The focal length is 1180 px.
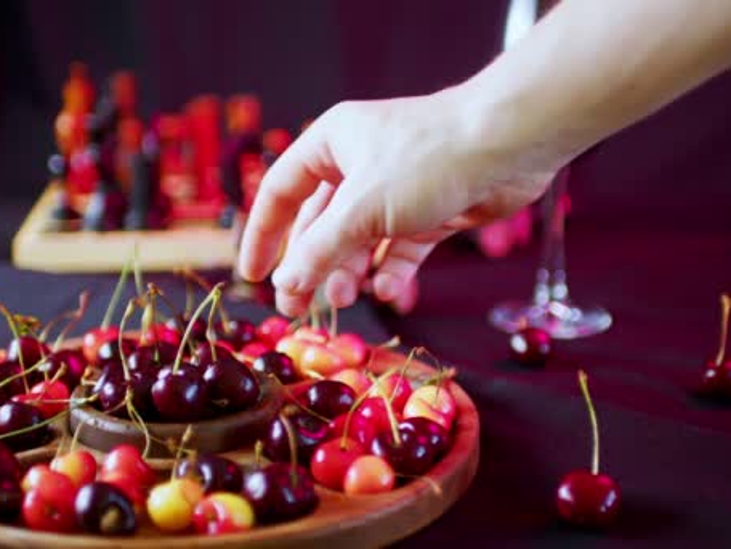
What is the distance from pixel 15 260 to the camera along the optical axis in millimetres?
1303

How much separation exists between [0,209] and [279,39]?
593 mm

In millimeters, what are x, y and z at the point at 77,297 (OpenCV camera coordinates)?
(-250, 20, 1036)

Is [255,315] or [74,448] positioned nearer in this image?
[74,448]

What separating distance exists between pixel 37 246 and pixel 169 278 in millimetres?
176

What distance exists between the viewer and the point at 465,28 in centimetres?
177

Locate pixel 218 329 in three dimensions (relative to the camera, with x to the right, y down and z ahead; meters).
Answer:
(-0.10, 0.04, 0.82)

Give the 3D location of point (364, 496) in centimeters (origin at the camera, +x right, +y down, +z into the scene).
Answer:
(0, 10, 55)

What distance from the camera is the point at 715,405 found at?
31.1 inches

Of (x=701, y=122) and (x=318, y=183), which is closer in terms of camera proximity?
(x=318, y=183)

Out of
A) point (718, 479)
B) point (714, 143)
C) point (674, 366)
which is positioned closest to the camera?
point (718, 479)

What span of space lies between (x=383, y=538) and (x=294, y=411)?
12cm

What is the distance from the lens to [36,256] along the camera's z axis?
127cm

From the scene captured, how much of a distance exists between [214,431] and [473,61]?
4.13ft

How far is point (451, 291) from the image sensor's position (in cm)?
113

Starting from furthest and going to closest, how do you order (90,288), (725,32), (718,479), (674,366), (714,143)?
(714,143)
(90,288)
(674,366)
(718,479)
(725,32)

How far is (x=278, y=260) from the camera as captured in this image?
1.04 m

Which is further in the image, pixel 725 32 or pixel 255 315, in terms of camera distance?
pixel 255 315

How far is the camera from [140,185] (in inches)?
53.6

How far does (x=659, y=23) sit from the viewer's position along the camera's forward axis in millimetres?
526

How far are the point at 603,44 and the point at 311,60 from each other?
142 cm

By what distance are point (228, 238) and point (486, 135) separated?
75 centimetres

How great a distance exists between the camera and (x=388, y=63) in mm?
1818
